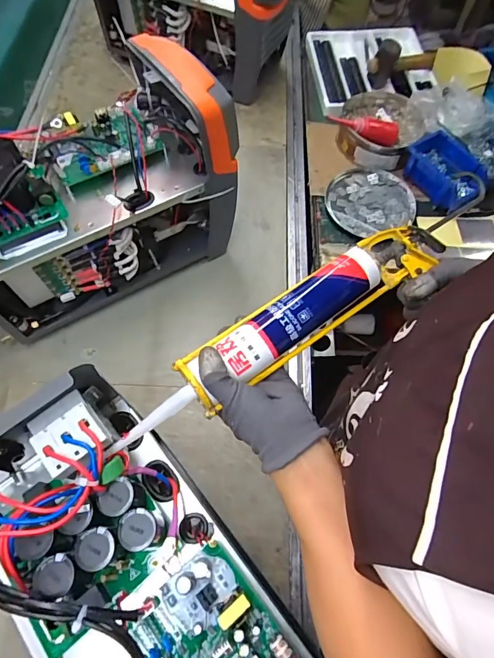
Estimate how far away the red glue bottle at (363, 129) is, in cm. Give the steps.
Edge pixels: (327, 118), (399, 132)
True size ≈ 15.9 cm
Size in pixels = √((399 - 327)² + (132 - 118)²) = 73 px
Focal length ≈ 400 px
Depth = focal length × true size / size in pixels = 400 × 15.9 / 73 = 87.1 cm
